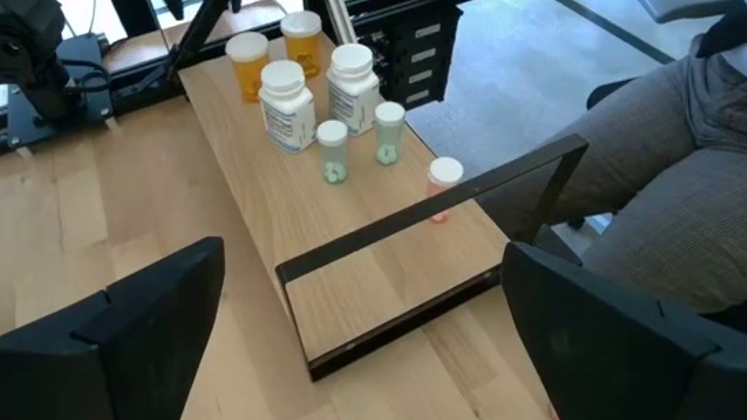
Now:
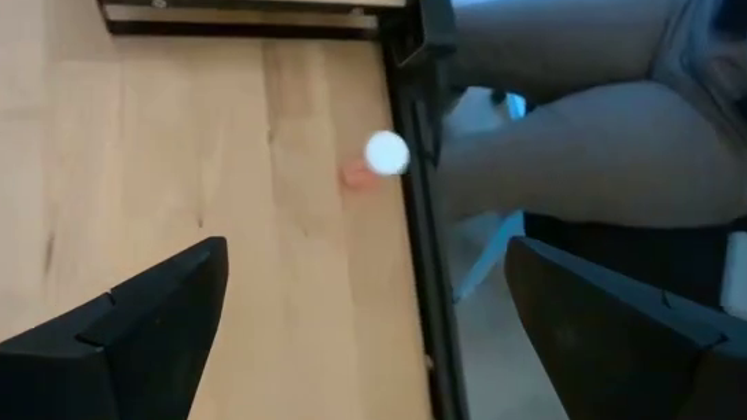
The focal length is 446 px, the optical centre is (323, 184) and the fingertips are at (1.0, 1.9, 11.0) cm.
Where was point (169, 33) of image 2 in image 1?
[354, 359]
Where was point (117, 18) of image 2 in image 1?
[317, 365]
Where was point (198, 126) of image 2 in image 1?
out of view
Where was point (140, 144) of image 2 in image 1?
out of view
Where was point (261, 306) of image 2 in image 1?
out of view
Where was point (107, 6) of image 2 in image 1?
[313, 363]
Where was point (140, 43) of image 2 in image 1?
[335, 377]
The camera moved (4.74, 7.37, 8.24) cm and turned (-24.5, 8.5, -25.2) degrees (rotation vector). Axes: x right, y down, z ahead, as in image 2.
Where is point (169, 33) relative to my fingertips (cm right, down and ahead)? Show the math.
Same point in image 1: (354, 359)
Lens distortion: small
Without the rotation = (354, 359) rotated by (24.5, -8.5, 25.2) degrees = (256, 149)
Parallax in y = 149 - 33 = 116 px
Pixels from centre = 149 - 184 = -35 px
Depth = (focal length · move down - pixels from centre · move ahead) / parallax = (446 · 7.37 - (-35) · 8.24) / 116 = (3287.02 - (-288.4)) / 116 = 3575.42 / 116 = 30.8 cm
Right of the camera = (x - centre x) · depth / focal length = (169 - 323) · 30.8 / 446 = -10.6 cm
Down from the camera = (y - centre y) · depth / focal length = (33 - 184) · 30.8 / 446 = -10.4 cm
Offset = (right, down, depth) - fingertips = (-10.6, -10.4, 30.8) - (1.0, 1.9, 11.0) = (-11.6, -12.3, 19.8) cm
Between the fingers? no
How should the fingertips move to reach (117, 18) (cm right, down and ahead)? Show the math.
Same point in image 1: (317, 365)
Lens distortion: small
Without the rotation = (317, 365) rotated by (24.5, -8.5, 25.2) degrees = (221, 140)
Parallax in y = 140 - 18 = 122 px
Pixels from centre = 140 - 184 = -44 px
Depth = (focal length · move down - pixels from centre · move ahead) / parallax = (446 · 7.37 - (-44) · 8.24) / 122 = (3287.02 - (-362.56)) / 122 = 3649.58 / 122 = 29.9 cm
Right of the camera ≈ -14.0 cm
Down from the camera ≈ -11.2 cm
Offset = (right, down, depth) - fingertips = (-14.0, -11.2, 29.9) - (1.0, 1.9, 11.0) = (-15.0, -13.1, 18.9) cm
Between the fingers? no
